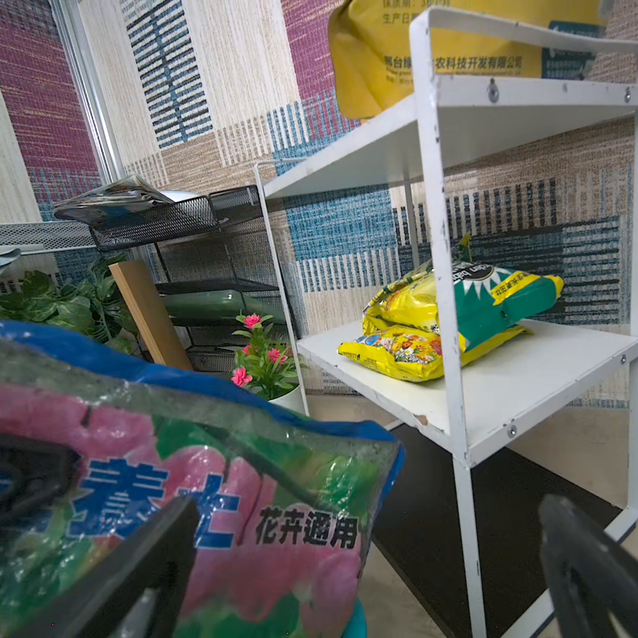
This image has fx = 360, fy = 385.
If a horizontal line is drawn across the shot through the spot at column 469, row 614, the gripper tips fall above it.
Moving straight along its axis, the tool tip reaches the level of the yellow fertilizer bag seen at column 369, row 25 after 17.5 centimeters.
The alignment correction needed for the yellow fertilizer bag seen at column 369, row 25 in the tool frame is 0.2 centimeters left and 13.3 centimeters up.
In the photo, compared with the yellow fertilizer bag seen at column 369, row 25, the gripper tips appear lower.
